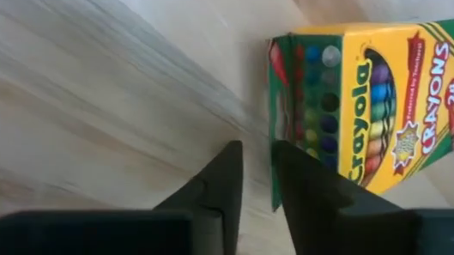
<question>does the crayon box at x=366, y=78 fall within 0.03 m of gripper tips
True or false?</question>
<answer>False</answer>
